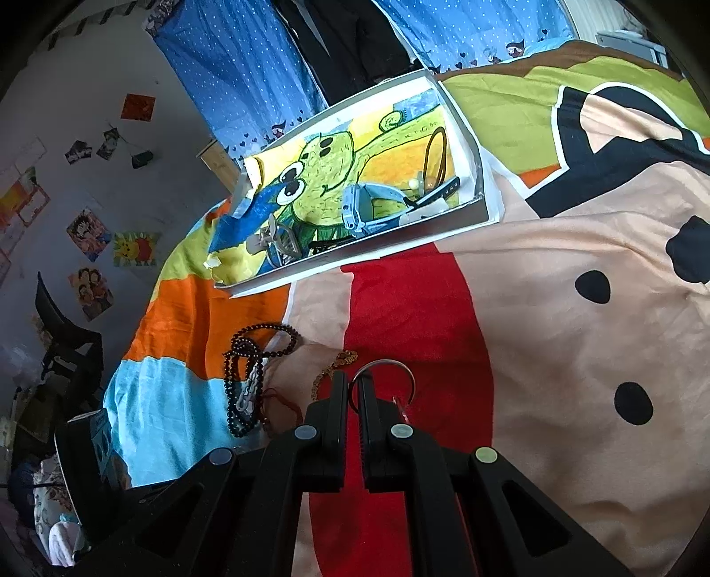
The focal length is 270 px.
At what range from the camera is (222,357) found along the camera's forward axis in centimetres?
29.3

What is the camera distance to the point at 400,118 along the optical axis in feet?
0.935

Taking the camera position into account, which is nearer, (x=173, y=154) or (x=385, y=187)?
(x=385, y=187)

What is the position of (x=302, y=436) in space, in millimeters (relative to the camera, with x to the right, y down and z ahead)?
(-14, 38, 75)

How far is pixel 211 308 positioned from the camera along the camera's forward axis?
0.377 meters

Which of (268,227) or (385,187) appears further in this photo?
(268,227)

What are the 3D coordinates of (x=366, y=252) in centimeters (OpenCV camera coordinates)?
(1.5, -5.3, 25.3)

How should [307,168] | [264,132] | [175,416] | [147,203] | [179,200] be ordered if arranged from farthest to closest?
[179,200], [147,203], [264,132], [307,168], [175,416]

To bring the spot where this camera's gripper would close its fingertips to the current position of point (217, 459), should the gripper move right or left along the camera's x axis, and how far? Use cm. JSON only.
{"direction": "left", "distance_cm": 3.9}

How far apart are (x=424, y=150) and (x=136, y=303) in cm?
216.5

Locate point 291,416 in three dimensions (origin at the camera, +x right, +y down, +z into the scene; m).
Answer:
(-0.046, 0.084, 0.198)

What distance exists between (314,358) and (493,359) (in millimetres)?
142

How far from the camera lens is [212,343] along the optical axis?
0.325m

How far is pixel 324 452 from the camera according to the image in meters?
0.073

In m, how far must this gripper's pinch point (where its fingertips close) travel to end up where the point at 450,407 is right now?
0.064

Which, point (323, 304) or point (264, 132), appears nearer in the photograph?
point (323, 304)

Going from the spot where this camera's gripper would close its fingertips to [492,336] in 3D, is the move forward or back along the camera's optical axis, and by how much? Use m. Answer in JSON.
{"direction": "forward", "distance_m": 0.031}

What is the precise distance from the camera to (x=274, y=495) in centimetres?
5.1

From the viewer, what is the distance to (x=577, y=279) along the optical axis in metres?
0.131

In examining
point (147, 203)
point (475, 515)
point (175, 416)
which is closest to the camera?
point (475, 515)

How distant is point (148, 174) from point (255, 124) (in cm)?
137.8

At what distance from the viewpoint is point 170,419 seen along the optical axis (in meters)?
0.254

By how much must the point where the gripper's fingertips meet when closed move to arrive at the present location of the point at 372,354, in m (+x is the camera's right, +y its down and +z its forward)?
(0.017, -0.001, 0.084)

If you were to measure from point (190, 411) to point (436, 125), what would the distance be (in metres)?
0.428

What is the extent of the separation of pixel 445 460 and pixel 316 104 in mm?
1197

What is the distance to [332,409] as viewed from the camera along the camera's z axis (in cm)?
9.1

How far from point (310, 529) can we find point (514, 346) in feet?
0.562
